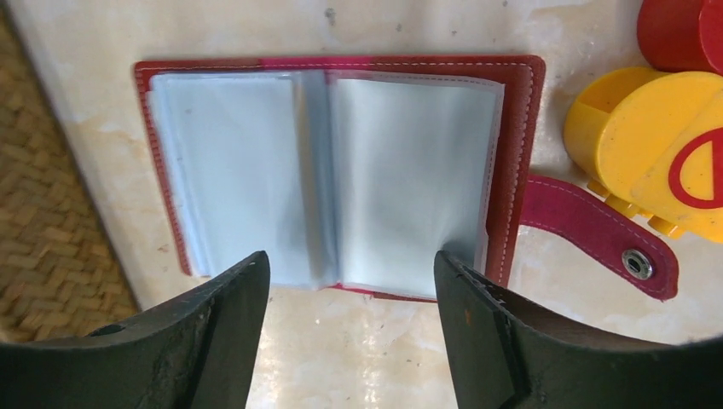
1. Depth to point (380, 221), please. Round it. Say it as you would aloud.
Fifteen centimetres
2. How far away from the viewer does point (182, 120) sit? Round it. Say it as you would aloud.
Fifteen centimetres
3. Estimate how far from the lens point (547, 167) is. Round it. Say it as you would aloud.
Fourteen centimetres
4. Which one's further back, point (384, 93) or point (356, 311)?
Point (356, 311)
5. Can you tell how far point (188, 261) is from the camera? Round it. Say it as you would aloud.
Eighteen centimetres
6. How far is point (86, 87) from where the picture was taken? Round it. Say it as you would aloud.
Sixteen centimetres
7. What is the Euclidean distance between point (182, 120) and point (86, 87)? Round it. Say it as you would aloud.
Six centimetres
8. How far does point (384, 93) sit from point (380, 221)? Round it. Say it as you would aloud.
Five centimetres
